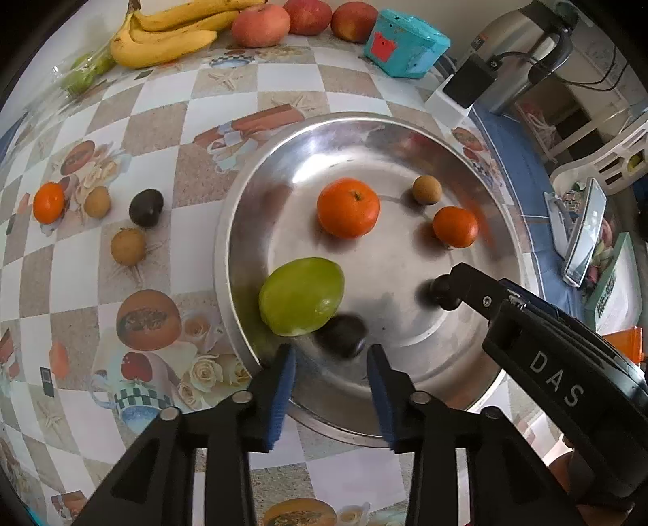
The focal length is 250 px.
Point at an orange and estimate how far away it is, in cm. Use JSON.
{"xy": [347, 205], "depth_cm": 13.9}
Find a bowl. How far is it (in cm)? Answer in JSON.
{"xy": [268, 225], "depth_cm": 15.1}
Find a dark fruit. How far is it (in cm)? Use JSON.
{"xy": [145, 208], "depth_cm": 12.4}
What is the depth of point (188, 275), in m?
0.141
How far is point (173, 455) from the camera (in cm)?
4.7
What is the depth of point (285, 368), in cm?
9.7
